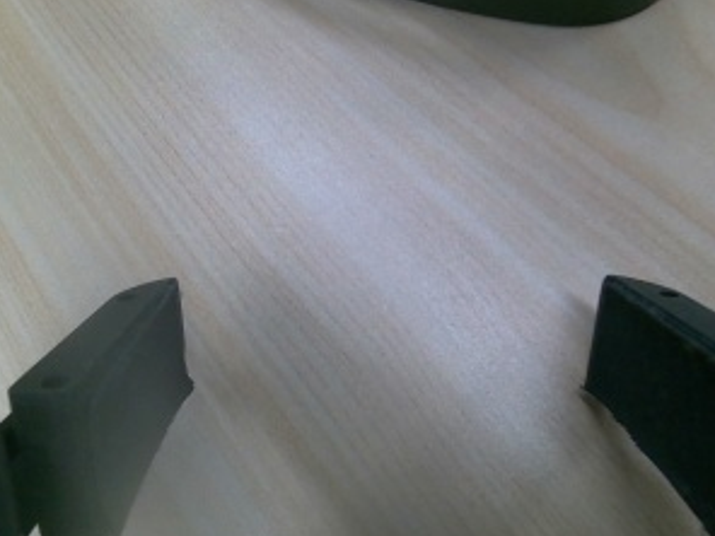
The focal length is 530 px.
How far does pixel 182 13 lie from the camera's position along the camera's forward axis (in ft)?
0.454

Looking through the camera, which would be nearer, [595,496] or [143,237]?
[595,496]

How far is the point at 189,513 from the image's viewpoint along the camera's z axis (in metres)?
0.102

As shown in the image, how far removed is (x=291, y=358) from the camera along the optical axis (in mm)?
110

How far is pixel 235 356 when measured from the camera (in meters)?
0.111

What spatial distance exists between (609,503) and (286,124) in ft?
0.342

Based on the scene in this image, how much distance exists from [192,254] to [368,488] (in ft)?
0.206

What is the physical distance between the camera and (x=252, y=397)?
10.8 centimetres

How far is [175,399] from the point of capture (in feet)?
0.342

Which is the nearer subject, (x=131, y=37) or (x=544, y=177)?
(x=544, y=177)

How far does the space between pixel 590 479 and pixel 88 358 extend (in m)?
0.089

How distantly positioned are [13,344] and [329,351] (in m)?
0.072

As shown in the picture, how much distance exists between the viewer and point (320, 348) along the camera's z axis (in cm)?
11.0

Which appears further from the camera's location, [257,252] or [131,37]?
[131,37]

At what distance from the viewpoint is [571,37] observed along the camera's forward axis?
126 mm

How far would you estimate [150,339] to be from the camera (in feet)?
0.262

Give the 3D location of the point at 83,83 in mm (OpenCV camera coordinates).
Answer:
(-72, -48, 134)

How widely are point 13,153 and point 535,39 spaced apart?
0.433ft

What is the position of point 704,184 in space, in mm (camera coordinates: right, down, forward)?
(73, -18, 113)

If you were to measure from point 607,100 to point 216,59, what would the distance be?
0.310ft

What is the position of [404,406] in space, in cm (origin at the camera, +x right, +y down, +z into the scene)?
(0.9, 2.8, 10.5)
